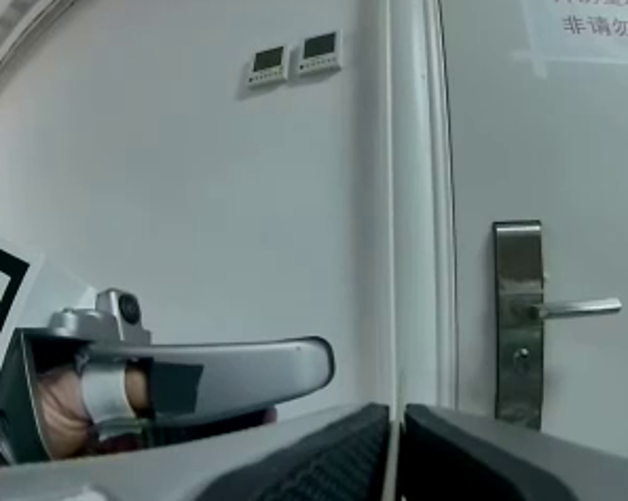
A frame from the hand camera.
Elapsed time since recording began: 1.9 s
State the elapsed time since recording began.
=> The elapsed time since recording began is 1.9 s.
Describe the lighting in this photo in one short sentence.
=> The lighting is dim and has a cool, greyish tone.
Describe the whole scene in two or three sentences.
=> A pale door with a metal lever and lock plate stands on the right, next to a plain wall with two small panels mounted high up. At the lower left, a hand reaches into a grey device, and dark gripper fingers show at the bottom edge. A sheet with red printed characters is partly visible at the top of the door.
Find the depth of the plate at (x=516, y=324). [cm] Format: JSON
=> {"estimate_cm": 36.0}
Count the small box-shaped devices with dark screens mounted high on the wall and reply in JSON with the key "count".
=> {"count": 2}
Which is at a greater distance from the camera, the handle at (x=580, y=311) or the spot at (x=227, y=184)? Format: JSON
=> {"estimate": "spot at (x=227, y=184)"}
